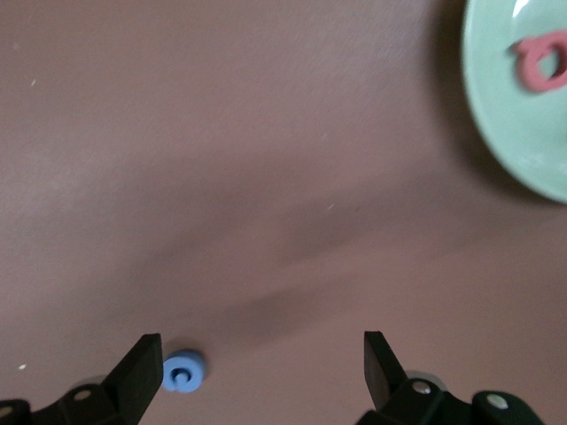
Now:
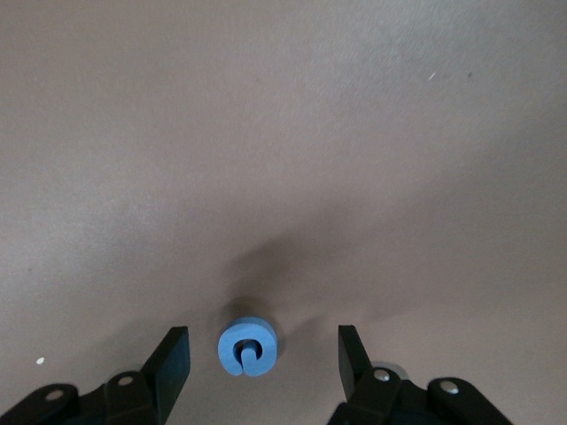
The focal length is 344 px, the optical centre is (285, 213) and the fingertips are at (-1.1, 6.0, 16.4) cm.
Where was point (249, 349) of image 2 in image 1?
[181, 375]
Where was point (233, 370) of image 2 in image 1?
[169, 388]
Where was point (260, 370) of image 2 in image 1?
[189, 389]
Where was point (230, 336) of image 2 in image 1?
[169, 365]
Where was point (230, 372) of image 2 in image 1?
[167, 389]
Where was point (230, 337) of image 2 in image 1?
[169, 365]
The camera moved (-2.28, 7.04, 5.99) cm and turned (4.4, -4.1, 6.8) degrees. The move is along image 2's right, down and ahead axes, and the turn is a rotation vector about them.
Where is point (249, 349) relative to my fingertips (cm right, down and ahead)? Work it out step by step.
Match in image 1: (181, 375)
Lens distortion: small
Without the rotation = (181, 375) rotated by (-4.4, 4.1, -6.8) degrees = (225, 416)
Disparity in y = 416 − 349 = 67 px
Pixels from centre = 416 − 213 = 203 px
Depth = (focal length × move down − pixels from centre × move ahead) ÷ disparity = (344 × 7.04 − 203 × 5.99) ÷ 67 = (2421.76 − 1215.97) ÷ 67 = 1205.79 ÷ 67 = 18.0 cm
Right of the camera = (x − centre x) × depth ÷ focal length = (249 − 285) × 18.0 ÷ 344 = -1.9 cm
Down from the camera = (y − centre y) × depth ÷ focal length = (349 − 213) × 18.0 ÷ 344 = 7.1 cm
From the fingertips = (right, down, depth) − fingertips = (-1.9, 7.1, 18.0) − (-1.1, 6.0, 16.4) = (-0.8, 1.1, 1.6) cm
If I closed now, would that point be between the fingertips? maybe
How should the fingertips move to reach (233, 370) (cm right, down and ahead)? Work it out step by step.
Match in image 1: (169, 388)
Lens distortion: small
Without the rotation = (169, 388) rotated by (-4.4, 4.1, -6.8) degrees = (215, 430)
Disparity in y = 430 − 370 = 60 px
Pixels from centre = 430 − 213 = 217 px
Depth = (focal length × move down − pixels from centre × move ahead) ÷ disparity = (344 × 7.04 − 217 × 5.99) ÷ 60 = (2421.76 − 1299.83) ÷ 60 = 1121.93 ÷ 60 = 18.7 cm
Right of the camera = (x − centre x) × depth ÷ focal length = (233 − 285) × 18.7 ÷ 344 = -2.8 cm
Down from the camera = (y − centre y) × depth ÷ focal length = (370 − 213) × 18.7 ÷ 344 = 8.5 cm
From the fingertips = (right, down, depth) − fingertips = (-2.8, 8.5, 18.7) − (-1.1, 6.0, 16.4) = (-1.7, 2.5, 2.3) cm
If I closed now, would that point be between the fingertips? no
